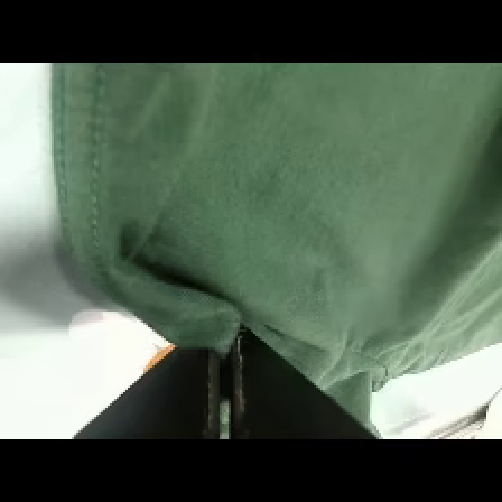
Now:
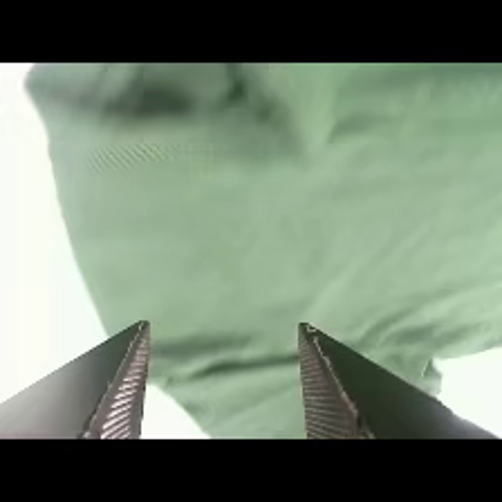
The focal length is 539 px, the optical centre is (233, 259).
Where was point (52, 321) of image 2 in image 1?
out of view
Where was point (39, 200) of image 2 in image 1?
out of view
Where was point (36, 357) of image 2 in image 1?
out of view
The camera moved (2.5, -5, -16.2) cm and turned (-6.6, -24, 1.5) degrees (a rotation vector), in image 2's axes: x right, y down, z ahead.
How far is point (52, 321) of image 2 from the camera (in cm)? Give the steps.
Match in image 1: out of view, so can't triangulate
Depth ~ 25.8 cm
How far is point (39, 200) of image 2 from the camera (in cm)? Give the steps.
Match in image 1: out of view, so can't triangulate
Depth ~ 21.1 cm
